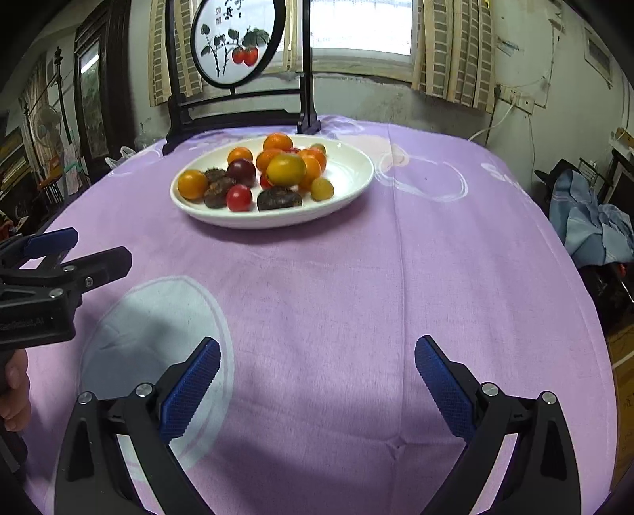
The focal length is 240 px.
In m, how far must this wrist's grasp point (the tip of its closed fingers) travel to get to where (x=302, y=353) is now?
0.031

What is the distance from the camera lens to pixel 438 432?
0.109 m

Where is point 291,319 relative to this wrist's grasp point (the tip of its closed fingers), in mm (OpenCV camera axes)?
(-20, -1, 40)

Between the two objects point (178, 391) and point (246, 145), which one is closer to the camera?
point (178, 391)

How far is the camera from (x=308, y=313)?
0.568 ft

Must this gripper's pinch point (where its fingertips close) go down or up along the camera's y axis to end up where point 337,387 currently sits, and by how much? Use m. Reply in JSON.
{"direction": "down", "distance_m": 0.035}

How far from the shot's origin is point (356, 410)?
0.125 metres

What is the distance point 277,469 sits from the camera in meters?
0.099

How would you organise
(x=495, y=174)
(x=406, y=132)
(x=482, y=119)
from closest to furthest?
(x=495, y=174), (x=406, y=132), (x=482, y=119)

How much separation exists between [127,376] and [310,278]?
168 millimetres

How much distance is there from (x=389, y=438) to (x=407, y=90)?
1126mm

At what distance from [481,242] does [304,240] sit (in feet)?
0.615

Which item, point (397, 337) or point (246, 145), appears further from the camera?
point (246, 145)

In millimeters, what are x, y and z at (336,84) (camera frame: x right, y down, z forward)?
(79, -799, 833)

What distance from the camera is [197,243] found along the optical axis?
22.5 cm

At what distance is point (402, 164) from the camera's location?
0.336 meters

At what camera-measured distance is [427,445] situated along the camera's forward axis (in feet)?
0.343

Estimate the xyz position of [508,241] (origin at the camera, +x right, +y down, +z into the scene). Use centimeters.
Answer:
(22.2, -3.3, 22.1)

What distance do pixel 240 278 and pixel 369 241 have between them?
12.1cm

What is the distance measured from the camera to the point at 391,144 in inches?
15.31

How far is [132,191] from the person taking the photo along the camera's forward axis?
0.321 m

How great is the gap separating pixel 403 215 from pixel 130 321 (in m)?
0.287

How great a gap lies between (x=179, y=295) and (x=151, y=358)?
0.060m

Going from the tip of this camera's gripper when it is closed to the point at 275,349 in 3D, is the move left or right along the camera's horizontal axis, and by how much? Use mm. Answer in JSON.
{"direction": "left", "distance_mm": 29}

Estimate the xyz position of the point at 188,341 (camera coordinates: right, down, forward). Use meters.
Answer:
(-0.093, 0.052, 0.153)

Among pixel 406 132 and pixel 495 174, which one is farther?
pixel 406 132

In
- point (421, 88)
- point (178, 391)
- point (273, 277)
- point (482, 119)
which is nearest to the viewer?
point (178, 391)
